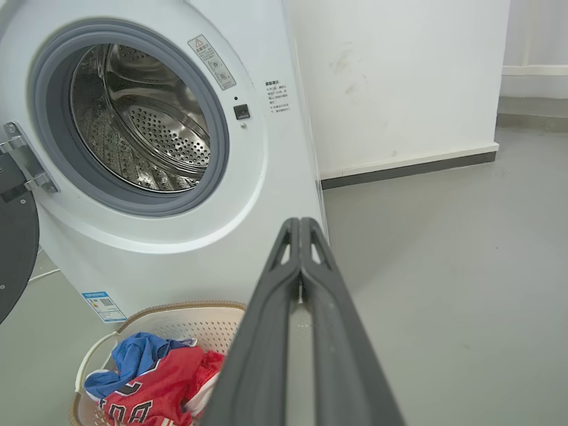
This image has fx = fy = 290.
camera range to the spot at (468, 222): 84 cm
Euclidean distance the spot at (468, 222) to the spot at (66, 164): 101 cm
estimated 3D distance, the spot at (354, 67) to the spot at (86, 36): 77 cm
the spot at (86, 36) camera distance: 43 cm
depth of the spot at (113, 129): 85 cm
